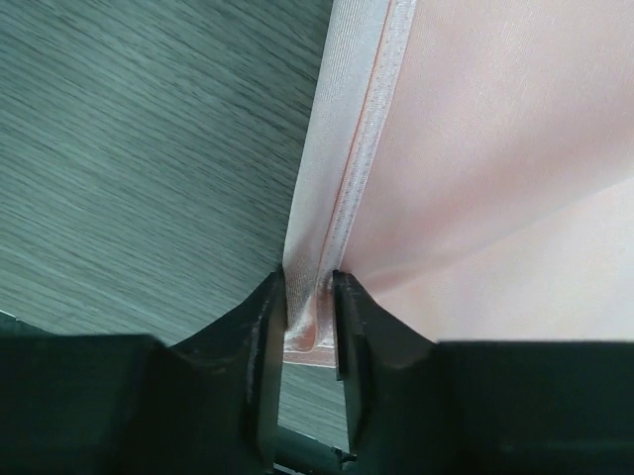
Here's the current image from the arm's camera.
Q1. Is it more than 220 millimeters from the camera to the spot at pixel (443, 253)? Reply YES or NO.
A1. NO.

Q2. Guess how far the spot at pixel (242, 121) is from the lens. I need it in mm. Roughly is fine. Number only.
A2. 128

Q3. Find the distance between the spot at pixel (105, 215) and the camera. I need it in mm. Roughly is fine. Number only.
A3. 139

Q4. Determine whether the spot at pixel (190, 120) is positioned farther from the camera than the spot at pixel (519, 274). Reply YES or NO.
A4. NO.

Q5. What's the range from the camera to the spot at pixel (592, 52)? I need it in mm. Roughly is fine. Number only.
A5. 121

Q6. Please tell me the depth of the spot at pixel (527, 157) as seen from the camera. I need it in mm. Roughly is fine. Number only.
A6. 133

